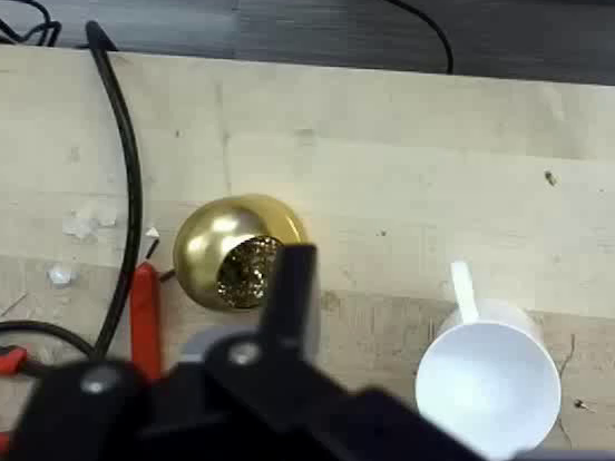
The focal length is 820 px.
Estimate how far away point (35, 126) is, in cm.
53.4
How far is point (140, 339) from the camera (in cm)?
51.6
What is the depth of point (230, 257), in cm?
45.3
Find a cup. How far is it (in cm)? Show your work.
Position in the image: (489, 382)
Endpoints: (438, 334), (552, 427)
Size in the image = √((552 − 438)² + (427 − 334)²) = 147 px
Actual size ≈ 7.4 cm
Depth = focal length × actual size / size in the image = 820 × 7.4 / 147 = 41.3 cm
